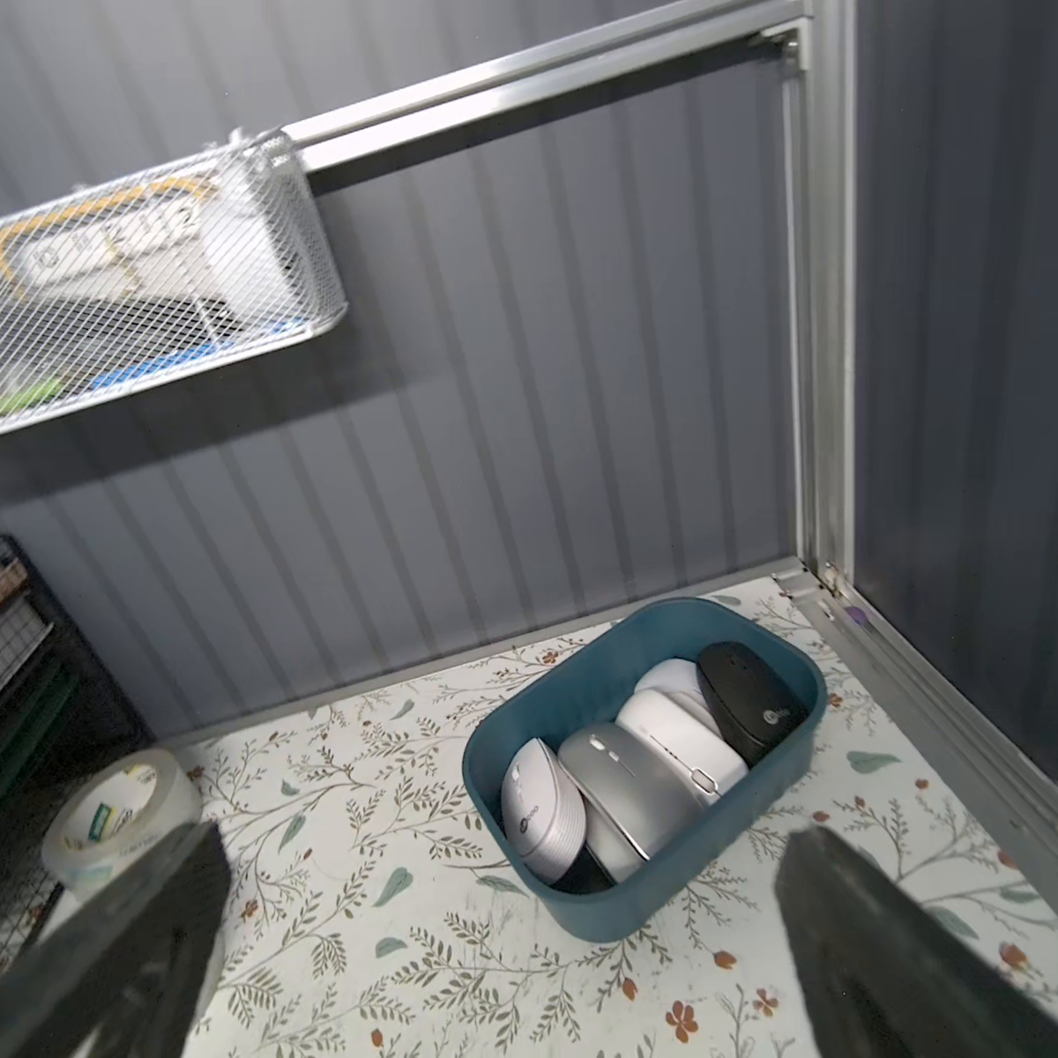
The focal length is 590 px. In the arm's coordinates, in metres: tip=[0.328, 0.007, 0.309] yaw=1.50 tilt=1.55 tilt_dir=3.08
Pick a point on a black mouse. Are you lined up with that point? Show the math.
Black mouse: at (754, 703)
Spot straight below the gripper: below the image
Gap right in the image ~ 0.113 m
Gap up in the image ~ 0.263 m
Image right, in the arm's axes = (cos(yaw), sin(yaw)) = (cos(1.50), sin(1.50)) = (0.071, 0.997)
Image up, in the arm's axes = (-sin(yaw), cos(yaw)) = (-0.997, 0.071)
Move = gap right * image right + gap up * image up = 0.113 * (0.071, 0.997) + 0.263 * (-0.997, 0.071) = (-0.254, 0.131) m
New position = tip + move = (0.328, 0.007) + (-0.254, 0.131) = (0.074, 0.138) m
Distance to move = sqrt((-0.254)**2 + 0.131**2) = 0.286 m
Lined up (within 0.02 m)? 0.286 >= 0.02, so no
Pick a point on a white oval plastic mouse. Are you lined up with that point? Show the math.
White oval plastic mouse: at (653, 718)
Spot straight below the gripper: below the image
Gap right in the image ~ 0.042 m
Gap up in the image ~ 0.271 m
Image right, in the arm's axes = (cos(yaw), sin(yaw)) = (cos(1.50), sin(1.50)) = (0.071, 0.997)
Image up, in the arm's axes = (-sin(yaw), cos(yaw)) = (-0.997, 0.071)
Move = gap right * image right + gap up * image up = 0.042 * (0.071, 0.997) + 0.271 * (-0.997, 0.071) = (-0.267, 0.061) m
New position = tip + move = (0.328, 0.007) + (-0.267, 0.061) = (0.061, 0.068) m
Distance to move = sqrt((-0.267)**2 + 0.061**2) = 0.274 m
Lined up (within 0.02 m)? 0.274 >= 0.02, so no
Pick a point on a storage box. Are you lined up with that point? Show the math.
Storage box: at (577, 696)
Spot straight below the gripper: below the image
Gap right in the image ~ -0.014 m
Gap up in the image ~ 0.310 m
Image right, in the arm's axes = (cos(yaw), sin(yaw)) = (cos(1.50), sin(1.50)) = (0.071, 0.997)
Image up, in the arm's axes = (-sin(yaw), cos(yaw)) = (-0.997, 0.071)
Move = gap right * image right + gap up * image up = -0.014 * (0.071, 0.997) + 0.310 * (-0.997, 0.071) = (-0.310, 0.008) m
New position = tip + move = (0.328, 0.007) + (-0.310, 0.008) = (0.018, 0.015) m
Distance to move = sqrt((-0.310)**2 + 0.008**2) = 0.310 m
Lined up (within 0.02 m)? 0.310 >= 0.02, so no
